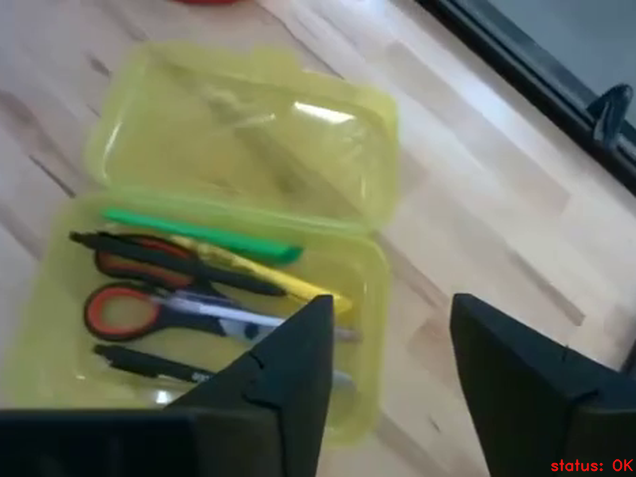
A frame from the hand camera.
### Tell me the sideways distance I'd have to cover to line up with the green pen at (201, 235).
left 12.5 centimeters

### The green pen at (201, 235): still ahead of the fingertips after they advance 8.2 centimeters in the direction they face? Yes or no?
yes

